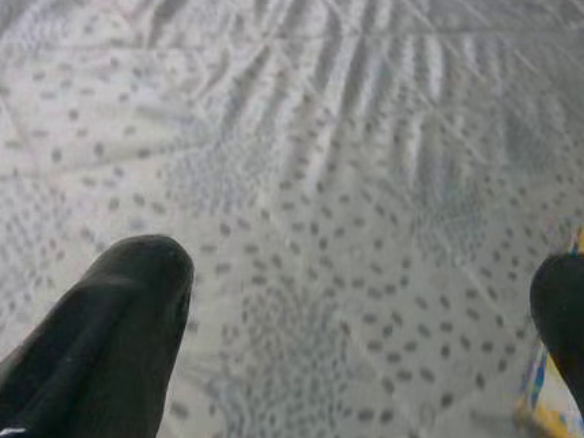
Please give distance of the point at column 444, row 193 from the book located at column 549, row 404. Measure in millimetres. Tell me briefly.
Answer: Best guess: 162 mm.
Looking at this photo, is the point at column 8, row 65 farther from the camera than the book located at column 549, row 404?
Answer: Yep
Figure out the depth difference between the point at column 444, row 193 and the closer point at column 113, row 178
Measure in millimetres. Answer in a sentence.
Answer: The point at column 444, row 193 is farther by 80 mm.
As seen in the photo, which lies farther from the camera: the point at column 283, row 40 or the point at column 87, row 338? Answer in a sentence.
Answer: I'd go with the point at column 283, row 40.
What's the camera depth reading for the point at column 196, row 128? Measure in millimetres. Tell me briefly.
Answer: 362 mm.
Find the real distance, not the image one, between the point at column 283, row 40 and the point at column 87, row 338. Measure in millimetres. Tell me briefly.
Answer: Somewhere around 426 mm.
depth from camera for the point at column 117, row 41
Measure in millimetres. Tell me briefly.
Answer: Roughly 395 mm.
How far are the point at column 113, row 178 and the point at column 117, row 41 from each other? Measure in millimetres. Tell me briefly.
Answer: Approximately 129 mm.
